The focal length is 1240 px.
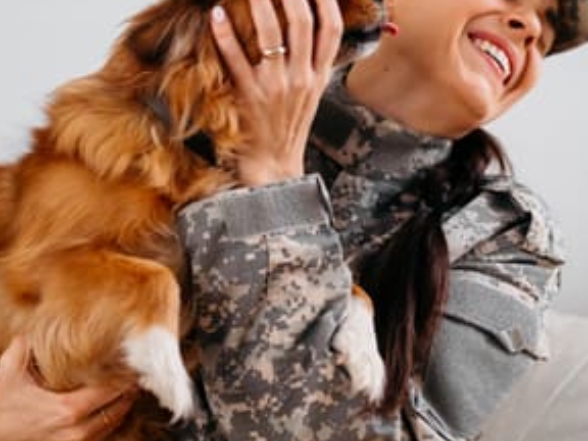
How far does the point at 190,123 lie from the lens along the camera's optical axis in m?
1.43

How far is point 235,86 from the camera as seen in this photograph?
1386mm

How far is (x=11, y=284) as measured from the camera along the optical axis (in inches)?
57.1

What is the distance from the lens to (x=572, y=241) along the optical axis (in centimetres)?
260

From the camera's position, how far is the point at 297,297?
1300mm

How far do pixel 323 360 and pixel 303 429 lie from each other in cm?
8

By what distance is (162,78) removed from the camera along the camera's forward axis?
1.43 m

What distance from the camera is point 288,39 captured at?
1360 mm

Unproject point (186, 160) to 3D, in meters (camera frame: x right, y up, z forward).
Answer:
(-0.12, 0.07, 1.44)

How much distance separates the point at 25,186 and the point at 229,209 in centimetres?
32

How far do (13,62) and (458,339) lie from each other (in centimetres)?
177

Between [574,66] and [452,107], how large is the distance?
1.14 metres

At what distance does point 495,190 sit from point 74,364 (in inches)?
22.0

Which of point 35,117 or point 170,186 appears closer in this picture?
point 170,186

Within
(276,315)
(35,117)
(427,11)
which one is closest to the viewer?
(276,315)

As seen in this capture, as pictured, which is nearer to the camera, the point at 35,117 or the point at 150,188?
the point at 150,188

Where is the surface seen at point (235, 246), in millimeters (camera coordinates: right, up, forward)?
(-62, -27, 1319)

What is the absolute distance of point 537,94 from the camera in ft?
8.71

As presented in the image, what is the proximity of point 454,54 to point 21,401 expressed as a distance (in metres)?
0.65

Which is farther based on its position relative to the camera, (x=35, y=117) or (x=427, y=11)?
(x=35, y=117)

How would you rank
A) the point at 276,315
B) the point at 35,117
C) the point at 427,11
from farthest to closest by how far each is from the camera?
the point at 35,117 > the point at 427,11 > the point at 276,315

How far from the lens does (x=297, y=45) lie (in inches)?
53.1

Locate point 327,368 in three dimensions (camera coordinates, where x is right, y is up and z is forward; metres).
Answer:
(0.03, -0.15, 1.28)
